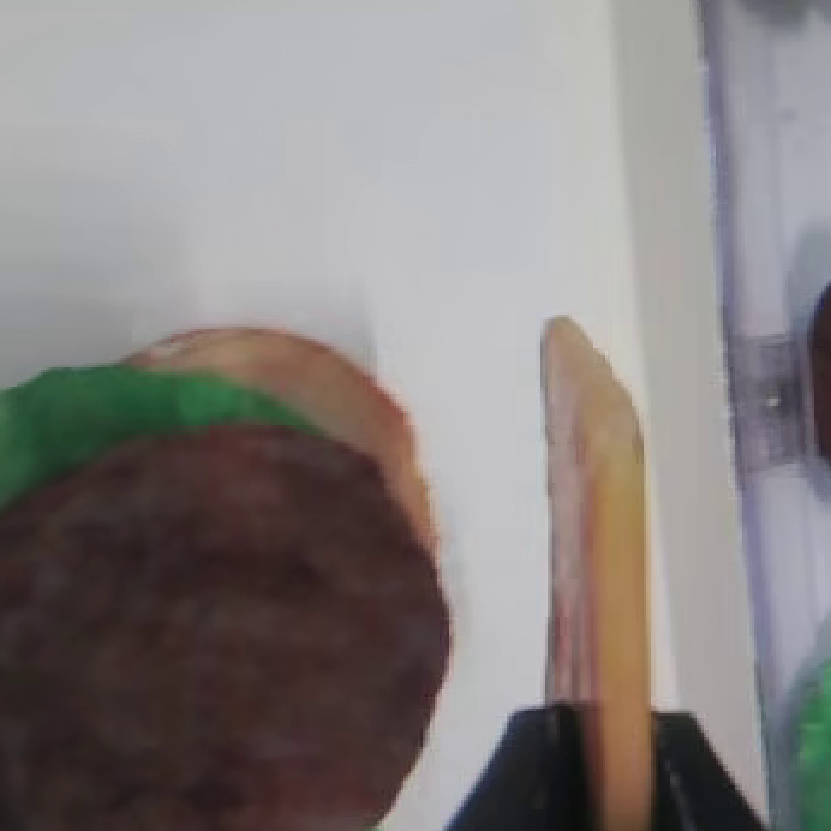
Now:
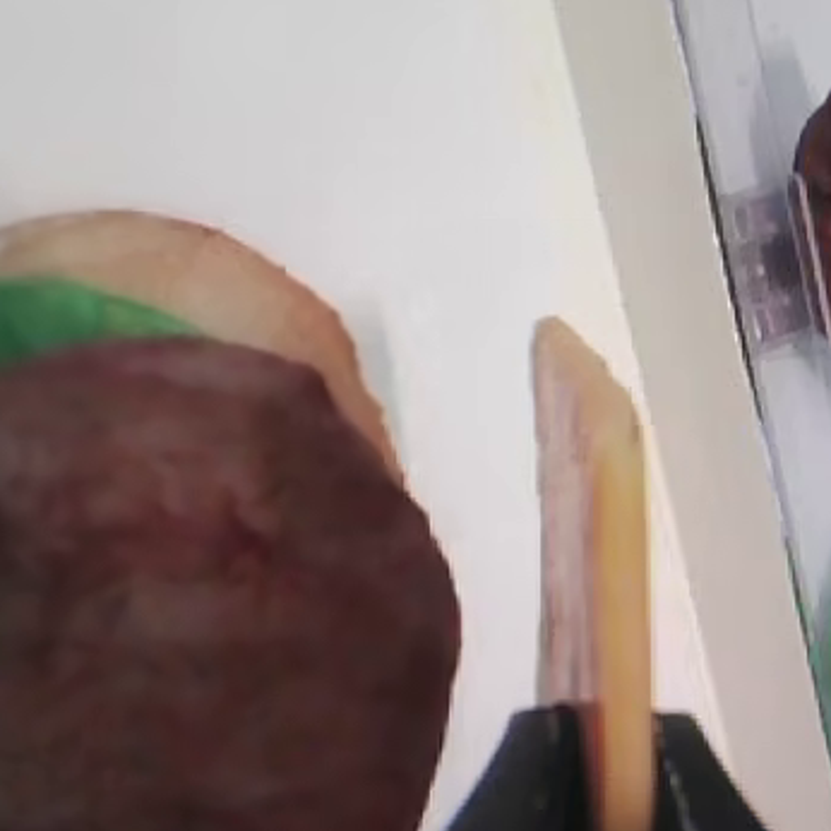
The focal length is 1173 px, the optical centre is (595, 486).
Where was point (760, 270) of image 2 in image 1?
[773, 401]
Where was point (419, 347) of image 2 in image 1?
[469, 433]
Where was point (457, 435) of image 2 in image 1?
[490, 505]
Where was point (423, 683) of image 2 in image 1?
[416, 693]
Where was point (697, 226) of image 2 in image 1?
[707, 363]
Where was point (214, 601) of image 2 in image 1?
[273, 612]
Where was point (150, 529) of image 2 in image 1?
[237, 557]
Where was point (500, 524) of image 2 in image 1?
[515, 579]
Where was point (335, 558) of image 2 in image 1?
[363, 593]
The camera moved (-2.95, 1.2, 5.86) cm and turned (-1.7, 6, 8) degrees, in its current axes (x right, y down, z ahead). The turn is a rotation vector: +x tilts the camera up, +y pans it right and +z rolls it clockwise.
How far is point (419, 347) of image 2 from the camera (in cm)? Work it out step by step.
Same point in image 1: (469, 433)
Lens distortion: small
Without the rotation = (469, 433) rotated by (1.7, -6, -8) degrees = (334, 424)
Shift in x = 334 - 419 = -85 px
Pixels from centre = 334 - 595 = -261 px
Depth = (focal length * move right - pixels from centre * move ahead) / shift = (1173 * (-2.95) - (-261) * 5.86) / (-85) = (-3460.35 - (-1529.46)) / (-85) = -1930.89 / (-85) = 22.7 cm
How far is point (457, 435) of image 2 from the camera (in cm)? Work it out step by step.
Same point in image 1: (490, 505)
Lens distortion: small
Without the rotation = (490, 505) rotated by (1.7, -6, -8) degrees = (366, 494)
Shift in x = 366 - 457 = -91 px
Pixels from centre = 366 - 595 = -229 px
Depth = (focal length * move right - pixels from centre * move ahead) / shift = (1173 * (-2.95) - (-229) * 5.86) / (-91) = (-3460.35 - (-1341.94)) / (-91) = -2118.41 / (-91) = 23.3 cm
